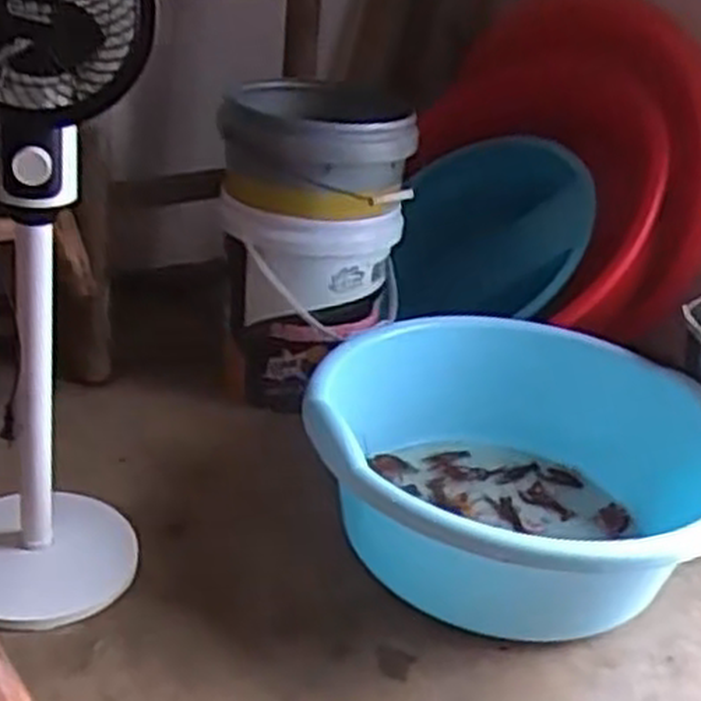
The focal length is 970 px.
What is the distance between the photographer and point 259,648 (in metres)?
1.110

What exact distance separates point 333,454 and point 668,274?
809 millimetres

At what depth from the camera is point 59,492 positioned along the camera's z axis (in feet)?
4.129

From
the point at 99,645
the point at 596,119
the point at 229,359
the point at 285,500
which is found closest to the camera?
the point at 99,645

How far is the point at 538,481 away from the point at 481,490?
0.101 m

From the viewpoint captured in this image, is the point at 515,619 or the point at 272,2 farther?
the point at 272,2

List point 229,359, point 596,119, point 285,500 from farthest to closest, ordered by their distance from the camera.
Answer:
point 596,119, point 229,359, point 285,500

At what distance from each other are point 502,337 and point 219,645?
62.5 centimetres

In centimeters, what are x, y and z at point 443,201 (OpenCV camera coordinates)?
(16.5, -26.4, 172.6)

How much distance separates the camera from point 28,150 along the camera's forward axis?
0.895 metres

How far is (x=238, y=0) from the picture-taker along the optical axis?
137.0 centimetres

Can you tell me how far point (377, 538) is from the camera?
1130 mm

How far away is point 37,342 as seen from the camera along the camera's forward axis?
104.2cm

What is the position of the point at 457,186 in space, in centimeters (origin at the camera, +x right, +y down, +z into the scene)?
(18.9, -29.0, 172.0)

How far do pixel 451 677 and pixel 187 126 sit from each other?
869 mm

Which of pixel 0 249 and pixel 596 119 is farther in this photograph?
pixel 596 119

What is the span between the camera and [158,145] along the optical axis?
4.844 ft

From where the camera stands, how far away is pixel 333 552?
127.9cm

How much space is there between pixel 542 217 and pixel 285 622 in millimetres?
870

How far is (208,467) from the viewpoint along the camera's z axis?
1.398 metres

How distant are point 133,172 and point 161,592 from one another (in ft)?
2.143

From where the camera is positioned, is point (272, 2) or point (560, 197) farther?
point (560, 197)

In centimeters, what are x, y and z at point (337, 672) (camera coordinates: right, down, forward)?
(-1.5, 36.7, 109.5)
